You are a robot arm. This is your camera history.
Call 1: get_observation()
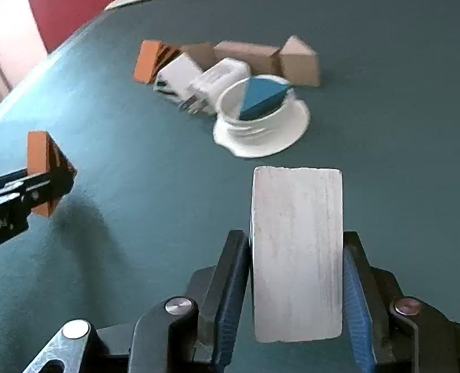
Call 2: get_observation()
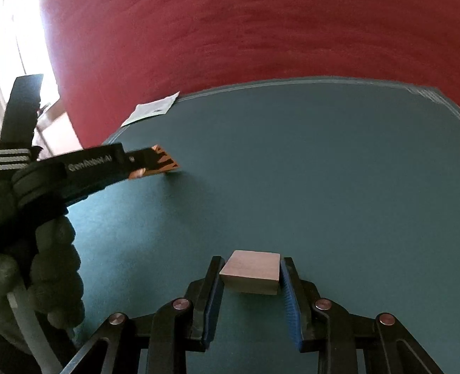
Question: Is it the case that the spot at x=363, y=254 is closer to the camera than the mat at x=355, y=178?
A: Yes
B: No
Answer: A: Yes

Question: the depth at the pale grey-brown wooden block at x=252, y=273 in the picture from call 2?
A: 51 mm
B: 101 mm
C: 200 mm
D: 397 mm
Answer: B: 101 mm

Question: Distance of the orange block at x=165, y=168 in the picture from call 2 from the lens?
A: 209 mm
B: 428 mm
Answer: A: 209 mm

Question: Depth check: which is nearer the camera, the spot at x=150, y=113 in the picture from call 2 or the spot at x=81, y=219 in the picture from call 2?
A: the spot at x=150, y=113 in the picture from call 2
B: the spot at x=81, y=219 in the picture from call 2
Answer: B: the spot at x=81, y=219 in the picture from call 2

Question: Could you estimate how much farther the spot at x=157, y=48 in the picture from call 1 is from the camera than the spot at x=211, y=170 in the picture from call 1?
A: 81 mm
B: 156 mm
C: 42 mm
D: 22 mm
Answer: A: 81 mm

